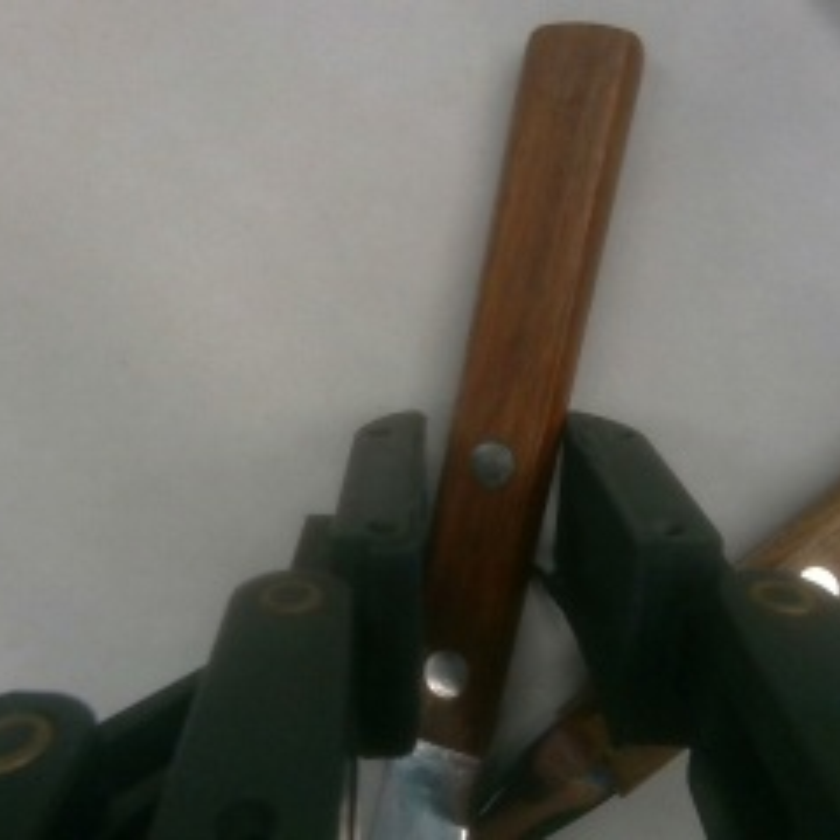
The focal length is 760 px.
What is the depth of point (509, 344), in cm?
8.6
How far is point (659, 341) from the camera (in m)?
0.113
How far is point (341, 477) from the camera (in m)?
0.112
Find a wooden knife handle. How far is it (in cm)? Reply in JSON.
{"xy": [530, 295], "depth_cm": 8.6}
